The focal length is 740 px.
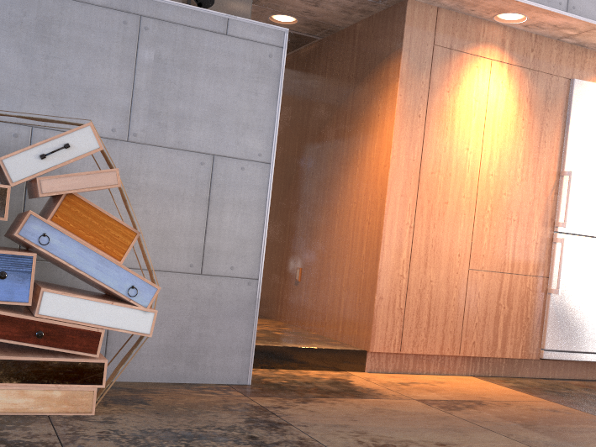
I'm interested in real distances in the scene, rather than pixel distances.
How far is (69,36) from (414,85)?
8.34 feet

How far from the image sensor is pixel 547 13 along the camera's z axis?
5.45m

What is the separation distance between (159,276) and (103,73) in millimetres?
1153

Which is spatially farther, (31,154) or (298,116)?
(298,116)

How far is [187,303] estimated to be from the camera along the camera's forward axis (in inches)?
168

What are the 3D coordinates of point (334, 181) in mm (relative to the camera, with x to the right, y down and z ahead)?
(295, -340, 6143)

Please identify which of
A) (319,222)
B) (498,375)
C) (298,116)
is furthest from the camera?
(298,116)

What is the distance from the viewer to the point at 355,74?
6.02 m

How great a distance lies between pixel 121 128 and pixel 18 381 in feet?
5.04

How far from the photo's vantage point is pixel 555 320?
6.01 metres

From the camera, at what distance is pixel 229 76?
435cm

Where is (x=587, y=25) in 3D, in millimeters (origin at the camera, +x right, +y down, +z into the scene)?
(2138, -1462, 5611)

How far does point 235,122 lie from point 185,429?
1.89 metres

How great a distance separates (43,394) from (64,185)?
916mm

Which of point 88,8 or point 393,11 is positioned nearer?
point 88,8

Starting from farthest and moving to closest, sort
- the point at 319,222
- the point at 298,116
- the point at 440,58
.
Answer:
1. the point at 298,116
2. the point at 319,222
3. the point at 440,58

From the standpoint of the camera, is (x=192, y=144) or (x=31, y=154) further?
(x=192, y=144)

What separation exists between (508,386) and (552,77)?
8.12 feet

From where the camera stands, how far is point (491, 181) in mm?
5772

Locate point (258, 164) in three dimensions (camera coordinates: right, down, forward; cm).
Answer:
(-24, -35, 444)

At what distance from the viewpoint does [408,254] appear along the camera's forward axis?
17.9 ft

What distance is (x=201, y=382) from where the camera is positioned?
4.30 m

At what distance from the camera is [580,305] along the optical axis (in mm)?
6098
